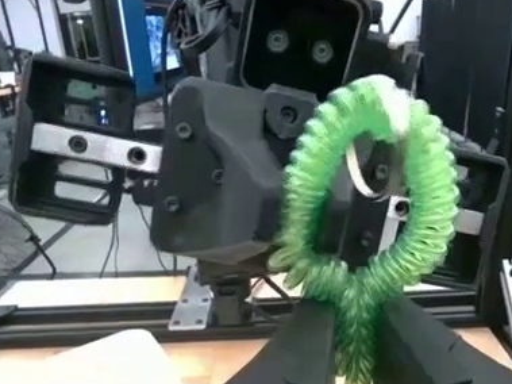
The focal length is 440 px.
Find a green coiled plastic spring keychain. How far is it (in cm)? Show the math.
Pixel: (370, 107)
Opposite edges: (285, 188), (430, 271)
Size in pixels = sqrt((430 - 285)**2 + (271 - 188)**2) = 167 px
True size ~ 3.7 cm
Distance = focal length * true size / size in pixels = 440 * 3.7 / 167 = 9.7 cm
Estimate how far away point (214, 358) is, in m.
0.561
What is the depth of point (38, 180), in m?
0.161
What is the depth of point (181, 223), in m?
0.147
